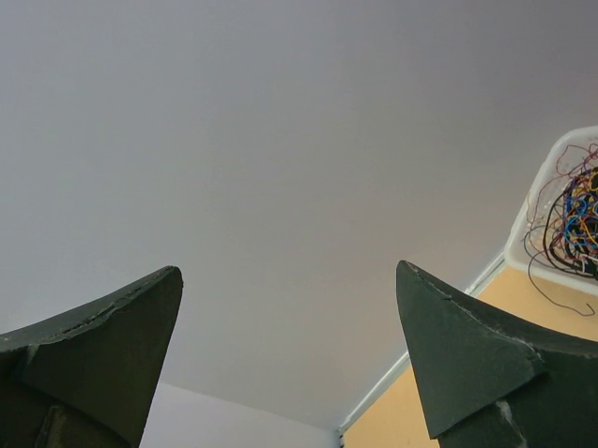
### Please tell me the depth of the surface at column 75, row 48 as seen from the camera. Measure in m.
0.523 m from the camera.

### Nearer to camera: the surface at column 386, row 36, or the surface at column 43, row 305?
The surface at column 386, row 36 is closer.

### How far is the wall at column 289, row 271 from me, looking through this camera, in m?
About 0.766 m.

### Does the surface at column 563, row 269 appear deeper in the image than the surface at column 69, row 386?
yes

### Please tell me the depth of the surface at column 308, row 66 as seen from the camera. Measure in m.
Close to 0.556 m.

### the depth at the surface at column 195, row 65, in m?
Depth: 0.544 m.

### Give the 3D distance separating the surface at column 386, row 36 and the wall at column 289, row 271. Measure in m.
~0.460 m

